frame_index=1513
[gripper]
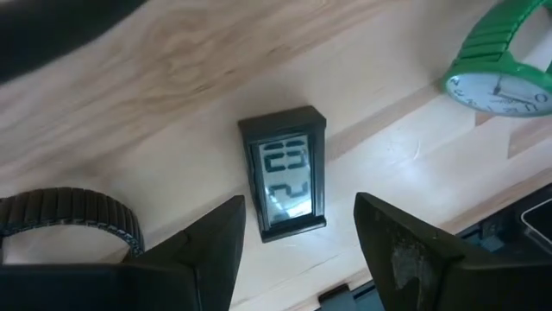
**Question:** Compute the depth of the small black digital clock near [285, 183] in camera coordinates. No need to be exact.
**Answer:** around 131 mm

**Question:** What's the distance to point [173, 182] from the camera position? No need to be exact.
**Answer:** around 128 mm

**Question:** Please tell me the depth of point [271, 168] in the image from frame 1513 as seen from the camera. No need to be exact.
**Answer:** around 125 mm

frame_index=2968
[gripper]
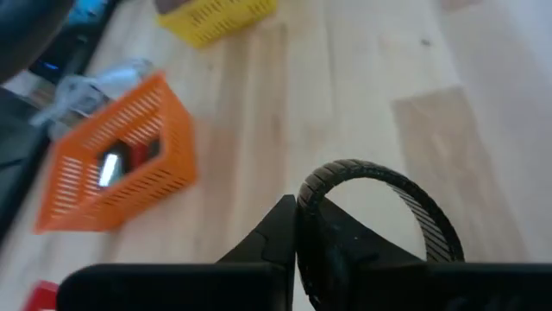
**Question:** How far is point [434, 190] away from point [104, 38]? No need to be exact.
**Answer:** around 634 mm

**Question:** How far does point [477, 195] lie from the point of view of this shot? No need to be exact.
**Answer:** around 162 mm

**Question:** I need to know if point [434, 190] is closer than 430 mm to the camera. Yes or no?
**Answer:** yes

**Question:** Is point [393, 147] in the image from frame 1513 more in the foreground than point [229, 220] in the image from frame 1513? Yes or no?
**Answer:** no

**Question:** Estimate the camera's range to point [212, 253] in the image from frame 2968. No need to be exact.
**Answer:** around 221 mm

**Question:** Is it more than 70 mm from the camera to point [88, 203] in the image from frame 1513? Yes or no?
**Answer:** yes

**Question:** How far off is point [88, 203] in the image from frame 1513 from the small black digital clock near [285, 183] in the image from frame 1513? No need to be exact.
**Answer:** around 83 mm

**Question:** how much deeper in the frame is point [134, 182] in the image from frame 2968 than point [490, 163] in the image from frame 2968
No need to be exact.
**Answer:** around 56 mm

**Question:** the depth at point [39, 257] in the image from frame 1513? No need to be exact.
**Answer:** around 127 mm

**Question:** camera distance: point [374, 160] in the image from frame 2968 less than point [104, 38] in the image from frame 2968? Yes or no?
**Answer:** yes

